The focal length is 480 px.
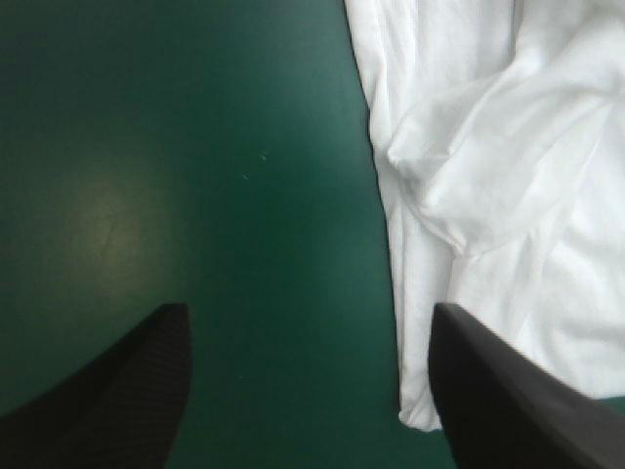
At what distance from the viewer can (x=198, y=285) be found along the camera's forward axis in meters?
0.249

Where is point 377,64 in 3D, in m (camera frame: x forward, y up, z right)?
(0.228, 0.069, 0.032)

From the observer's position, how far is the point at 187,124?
0.236 meters

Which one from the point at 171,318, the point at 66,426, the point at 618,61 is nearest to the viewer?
the point at 66,426

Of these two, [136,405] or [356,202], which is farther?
[356,202]

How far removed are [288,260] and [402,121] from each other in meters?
0.089

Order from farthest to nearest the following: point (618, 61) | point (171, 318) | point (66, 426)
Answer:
point (618, 61), point (171, 318), point (66, 426)

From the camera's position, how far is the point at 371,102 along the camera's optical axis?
0.232m

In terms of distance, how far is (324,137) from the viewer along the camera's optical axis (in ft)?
0.772

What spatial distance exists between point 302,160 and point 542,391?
0.566 feet

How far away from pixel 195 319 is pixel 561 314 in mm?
186

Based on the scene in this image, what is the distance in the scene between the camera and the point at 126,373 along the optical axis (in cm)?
8.4

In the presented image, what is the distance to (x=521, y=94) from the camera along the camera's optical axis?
0.229 meters

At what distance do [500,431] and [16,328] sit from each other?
255 millimetres

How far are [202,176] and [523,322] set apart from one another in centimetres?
17.8

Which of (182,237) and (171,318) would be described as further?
(182,237)

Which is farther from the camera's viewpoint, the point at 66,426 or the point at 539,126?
the point at 539,126

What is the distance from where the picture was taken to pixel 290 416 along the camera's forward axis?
26.1 cm

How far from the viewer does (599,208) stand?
23.9 cm

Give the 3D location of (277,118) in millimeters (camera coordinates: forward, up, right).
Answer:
(234, 45, -15)

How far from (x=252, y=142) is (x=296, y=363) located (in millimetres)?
118

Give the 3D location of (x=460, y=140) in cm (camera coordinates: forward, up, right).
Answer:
(23.3, 3.4, 7.3)

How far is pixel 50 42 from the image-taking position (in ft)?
0.759
